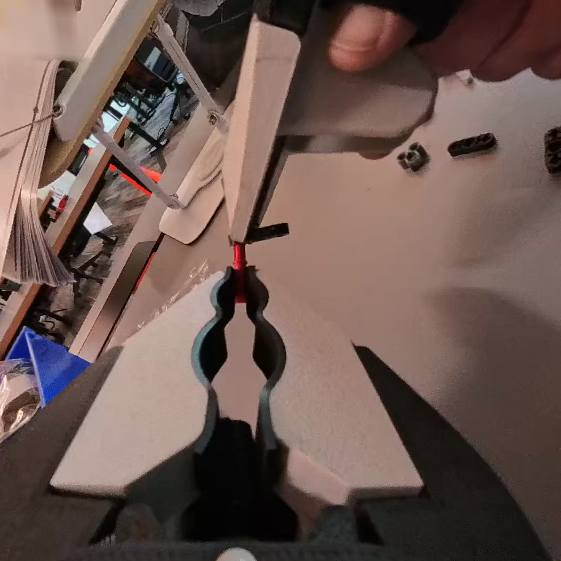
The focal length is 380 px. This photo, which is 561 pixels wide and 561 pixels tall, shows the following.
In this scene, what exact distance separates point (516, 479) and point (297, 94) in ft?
0.488

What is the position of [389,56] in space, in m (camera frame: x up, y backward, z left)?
(0.066, -0.124, -0.031)

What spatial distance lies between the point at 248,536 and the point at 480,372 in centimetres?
13.9

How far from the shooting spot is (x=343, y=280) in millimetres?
243

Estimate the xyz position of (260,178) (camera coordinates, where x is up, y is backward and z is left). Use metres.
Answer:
(0.033, -0.128, 0.008)

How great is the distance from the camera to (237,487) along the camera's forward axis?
199 millimetres

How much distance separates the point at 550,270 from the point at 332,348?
12.0 cm

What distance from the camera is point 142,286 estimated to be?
49.3 cm

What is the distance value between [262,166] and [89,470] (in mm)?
99

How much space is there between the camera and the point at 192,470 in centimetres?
6.6

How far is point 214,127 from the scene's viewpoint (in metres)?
0.594

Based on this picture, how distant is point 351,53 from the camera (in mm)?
113

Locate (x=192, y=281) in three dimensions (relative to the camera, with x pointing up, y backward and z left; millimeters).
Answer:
(-3, -384, 94)

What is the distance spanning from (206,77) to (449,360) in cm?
65.5

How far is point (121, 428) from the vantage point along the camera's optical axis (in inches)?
2.68

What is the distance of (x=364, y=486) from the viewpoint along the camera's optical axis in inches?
2.46

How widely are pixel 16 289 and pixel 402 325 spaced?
2151 millimetres

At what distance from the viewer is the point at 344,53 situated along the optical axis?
0.374 ft
